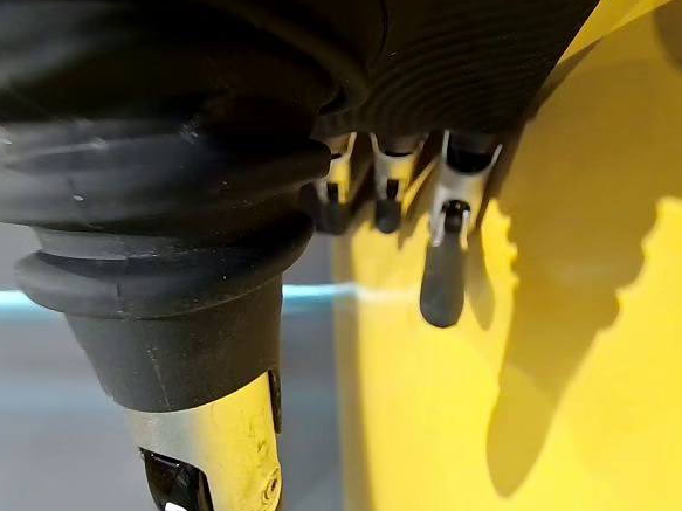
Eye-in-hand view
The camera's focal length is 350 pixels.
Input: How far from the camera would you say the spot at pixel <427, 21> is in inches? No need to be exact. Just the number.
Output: 3
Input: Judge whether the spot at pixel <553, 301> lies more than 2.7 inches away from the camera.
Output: Yes.
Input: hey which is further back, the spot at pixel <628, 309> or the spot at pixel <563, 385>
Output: spot at pixel <563, 385>
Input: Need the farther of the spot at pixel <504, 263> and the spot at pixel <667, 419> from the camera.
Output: spot at pixel <504, 263>
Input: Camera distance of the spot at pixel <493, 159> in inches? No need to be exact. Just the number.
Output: 6
